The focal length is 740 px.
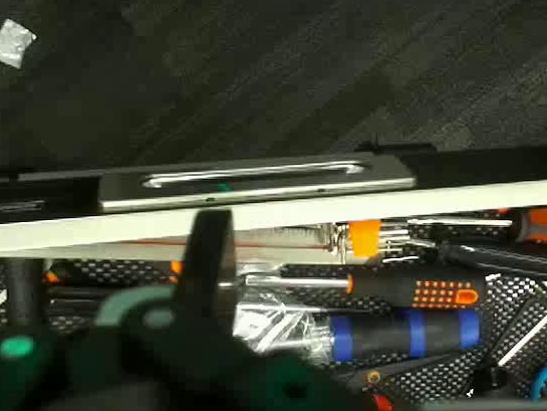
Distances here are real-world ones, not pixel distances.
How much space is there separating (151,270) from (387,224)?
0.173 m

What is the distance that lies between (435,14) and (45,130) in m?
0.717

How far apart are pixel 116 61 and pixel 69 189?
83.9 cm

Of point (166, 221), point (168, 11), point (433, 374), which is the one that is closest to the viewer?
point (166, 221)

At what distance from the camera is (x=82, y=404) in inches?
3.94

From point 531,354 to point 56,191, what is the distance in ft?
1.292

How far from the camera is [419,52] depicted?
1351 mm

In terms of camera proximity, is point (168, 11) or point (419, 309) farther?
point (168, 11)

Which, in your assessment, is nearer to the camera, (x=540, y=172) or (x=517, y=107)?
(x=540, y=172)

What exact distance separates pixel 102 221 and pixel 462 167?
0.251 metres

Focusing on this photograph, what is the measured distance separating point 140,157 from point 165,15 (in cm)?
25.1

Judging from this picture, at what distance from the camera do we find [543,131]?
144.4 cm

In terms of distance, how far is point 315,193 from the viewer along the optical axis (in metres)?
0.489

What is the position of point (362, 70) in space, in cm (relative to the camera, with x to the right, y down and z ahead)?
(16.5, -24.7, 134.7)

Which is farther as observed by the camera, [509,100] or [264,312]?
[509,100]

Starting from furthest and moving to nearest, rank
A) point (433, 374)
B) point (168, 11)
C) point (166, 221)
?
point (168, 11), point (433, 374), point (166, 221)

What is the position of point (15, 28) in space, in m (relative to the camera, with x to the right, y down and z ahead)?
(-0.414, -0.285, 1.234)

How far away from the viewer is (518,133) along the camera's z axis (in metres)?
1.438

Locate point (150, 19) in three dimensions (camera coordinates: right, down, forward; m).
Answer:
(-0.205, -0.311, 1.262)

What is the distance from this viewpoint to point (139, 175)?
508mm

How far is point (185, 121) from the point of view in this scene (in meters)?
1.328

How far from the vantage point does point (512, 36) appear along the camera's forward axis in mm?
1366

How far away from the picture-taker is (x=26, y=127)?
1289 millimetres
